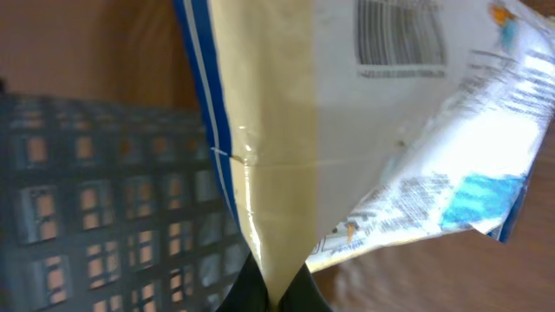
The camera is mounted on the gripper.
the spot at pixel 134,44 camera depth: 22.1 in
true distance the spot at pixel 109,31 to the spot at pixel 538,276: 26.7 in
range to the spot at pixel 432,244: 8.8 in
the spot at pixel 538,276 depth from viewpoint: 6.9 in
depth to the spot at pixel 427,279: 9.0 in
